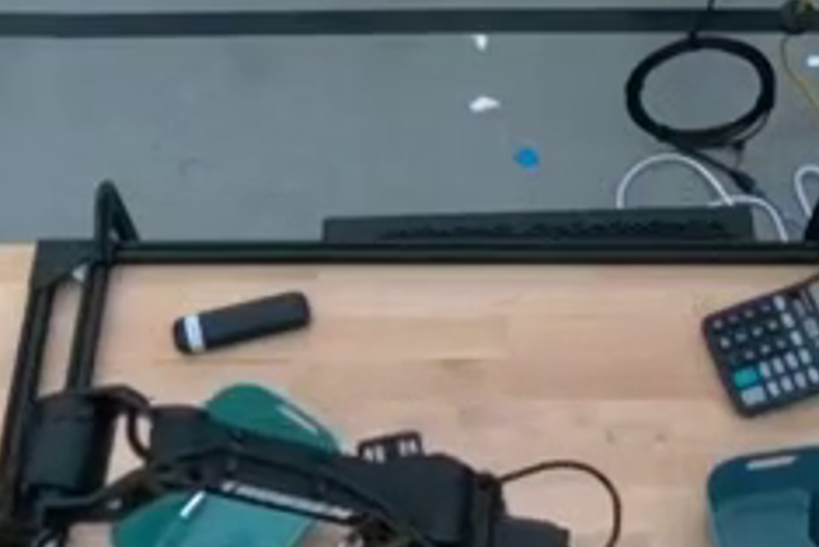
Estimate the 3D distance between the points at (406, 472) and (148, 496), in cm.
17.0
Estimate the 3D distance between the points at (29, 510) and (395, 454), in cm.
31.6
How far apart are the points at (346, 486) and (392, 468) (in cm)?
3.5
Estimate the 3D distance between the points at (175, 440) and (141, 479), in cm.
3.2
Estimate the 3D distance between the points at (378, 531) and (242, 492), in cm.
9.7
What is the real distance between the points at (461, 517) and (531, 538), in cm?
8.7
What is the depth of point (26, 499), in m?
0.706
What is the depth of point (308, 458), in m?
0.735
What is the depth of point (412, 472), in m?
0.763
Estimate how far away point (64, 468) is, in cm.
70.4
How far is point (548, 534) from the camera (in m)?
0.834
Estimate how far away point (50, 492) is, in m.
0.706
